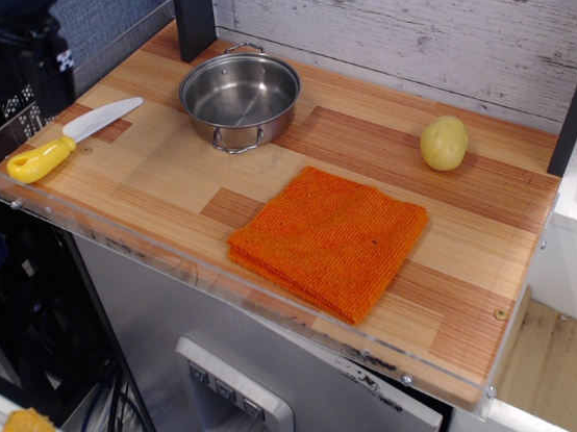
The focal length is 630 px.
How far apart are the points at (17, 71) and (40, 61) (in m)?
0.08
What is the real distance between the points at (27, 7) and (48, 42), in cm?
3.6
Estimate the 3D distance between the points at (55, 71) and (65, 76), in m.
0.02
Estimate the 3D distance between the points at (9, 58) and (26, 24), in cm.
7.5
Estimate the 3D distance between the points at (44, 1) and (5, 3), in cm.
2.8
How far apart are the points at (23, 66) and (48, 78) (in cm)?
1.6
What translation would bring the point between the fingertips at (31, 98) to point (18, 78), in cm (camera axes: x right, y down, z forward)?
-1.7, -1.7, 1.7
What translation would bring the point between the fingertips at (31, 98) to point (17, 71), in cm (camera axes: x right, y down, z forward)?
-1.7, -2.2, 1.4
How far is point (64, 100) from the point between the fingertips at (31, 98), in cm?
3.3
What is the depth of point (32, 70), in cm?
39.5
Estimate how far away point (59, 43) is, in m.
0.40
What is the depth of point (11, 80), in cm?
45.8
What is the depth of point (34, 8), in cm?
40.7
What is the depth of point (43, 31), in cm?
38.1
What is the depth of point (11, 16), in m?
0.40
